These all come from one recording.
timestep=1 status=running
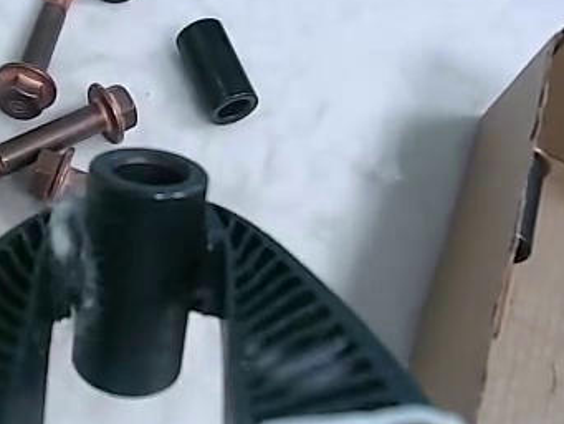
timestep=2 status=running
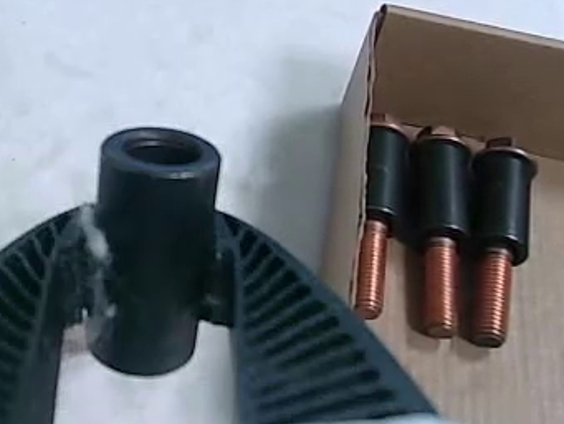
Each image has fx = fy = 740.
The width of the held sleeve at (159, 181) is 0.022 m.
